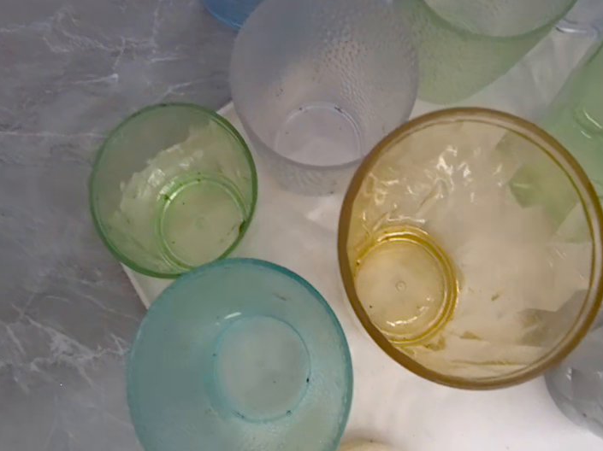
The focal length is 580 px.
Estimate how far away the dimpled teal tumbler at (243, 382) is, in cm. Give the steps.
Real size: about 7.9 cm
Opposite edges: (127, 382), (351, 382)
Apparent size = 351 - 127 = 224 px
Distance from the camera = focal length * real size / apparent size = 580 * 7.9 / 224 = 20.5 cm
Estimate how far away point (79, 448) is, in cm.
31.6
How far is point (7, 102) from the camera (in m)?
0.35
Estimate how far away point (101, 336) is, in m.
0.32
